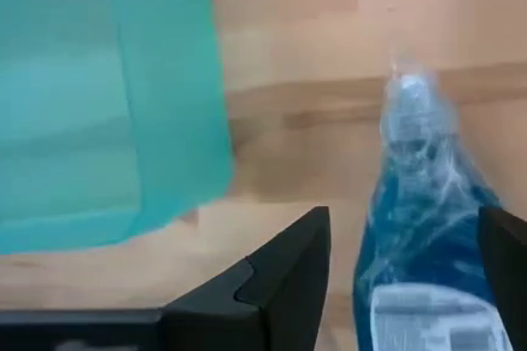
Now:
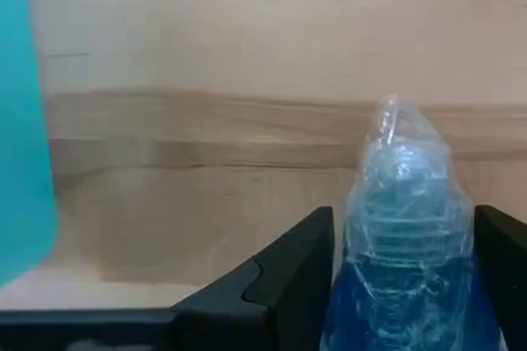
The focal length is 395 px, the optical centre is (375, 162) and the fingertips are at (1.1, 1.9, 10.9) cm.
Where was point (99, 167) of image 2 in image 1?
[257, 132]
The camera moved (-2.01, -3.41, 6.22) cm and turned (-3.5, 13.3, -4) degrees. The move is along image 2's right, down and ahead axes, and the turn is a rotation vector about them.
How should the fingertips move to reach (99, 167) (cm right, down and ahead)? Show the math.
Match in image 1: (257, 132)
Lens distortion: small
With the camera's turn undone = (257, 132) rotated by (3.5, -13.3, 4) degrees = (150, 90)
Shift in y = 90 - 167 = -77 px
Pixels from centre = 90 - 162 = -72 px
Depth = (focal length * move down - pixels from centre * move ahead) / shift = (395 * (-3.41) - (-72) * 6.22) / (-77) = (-1346.95 - (-447.84)) / (-77) = -899.11 / (-77) = 11.7 cm
Right of the camera = (x - centre x) * depth / focal length = (99 - 375) * 11.7 / 395 = -8.2 cm
Down from the camera = (y - centre y) * depth / focal length = (167 - 162) * 11.7 / 395 = 0.1 cm
Offset = (right, down, depth) - fingertips = (-8.2, 0.1, 11.7) - (1.1, 1.9, 10.9) = (-9.3, -1.8, 0.8) cm
Would the fingertips close on that exact spot? no
